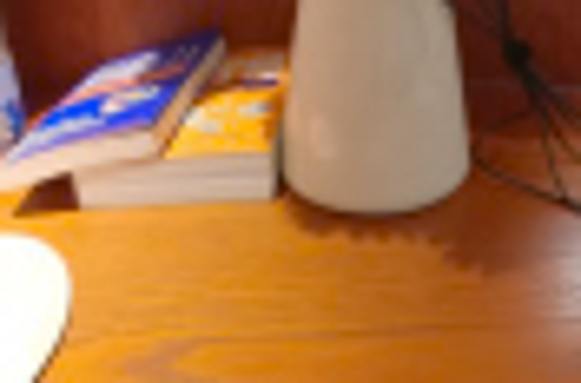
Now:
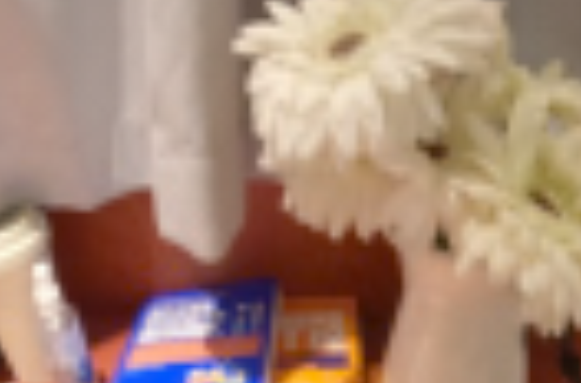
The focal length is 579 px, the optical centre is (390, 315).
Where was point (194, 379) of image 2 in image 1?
[111, 100]
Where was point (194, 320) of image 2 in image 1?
[132, 67]
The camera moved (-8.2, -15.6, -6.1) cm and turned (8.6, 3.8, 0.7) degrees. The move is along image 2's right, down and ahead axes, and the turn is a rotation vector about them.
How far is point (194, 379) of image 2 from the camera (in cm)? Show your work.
Same point in image 1: (111, 100)
Lens distortion: too large to triangulate
Depth by eye ≈ 45.3 cm
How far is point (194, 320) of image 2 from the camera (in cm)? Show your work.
Same point in image 1: (132, 67)
Lens distortion: too large to triangulate
Depth by eye ≈ 52.0 cm
